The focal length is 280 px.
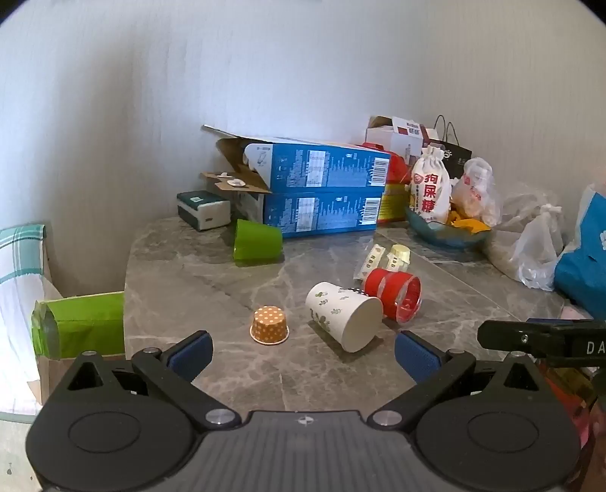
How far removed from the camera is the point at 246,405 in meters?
0.249

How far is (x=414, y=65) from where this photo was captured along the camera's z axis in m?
0.818

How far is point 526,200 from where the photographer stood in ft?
1.905

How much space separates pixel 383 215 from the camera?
0.752m

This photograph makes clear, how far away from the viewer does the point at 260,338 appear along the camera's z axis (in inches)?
12.93

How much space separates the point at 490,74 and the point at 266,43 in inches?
32.28

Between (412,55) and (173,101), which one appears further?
(412,55)

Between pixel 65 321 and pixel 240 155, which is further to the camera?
pixel 240 155

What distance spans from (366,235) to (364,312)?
0.395 m

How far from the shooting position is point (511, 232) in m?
0.570

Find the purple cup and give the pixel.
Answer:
(356, 290)

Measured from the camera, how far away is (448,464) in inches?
1.61

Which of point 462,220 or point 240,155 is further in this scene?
point 240,155

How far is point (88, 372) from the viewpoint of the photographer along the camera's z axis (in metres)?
0.073

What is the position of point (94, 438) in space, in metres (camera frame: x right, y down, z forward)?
(-0.047, 0.039, 0.042)

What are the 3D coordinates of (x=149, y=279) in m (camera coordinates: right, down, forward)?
(-0.254, 0.018, 0.422)

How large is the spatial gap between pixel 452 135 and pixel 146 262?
1.137 meters

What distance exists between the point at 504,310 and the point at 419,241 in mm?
300
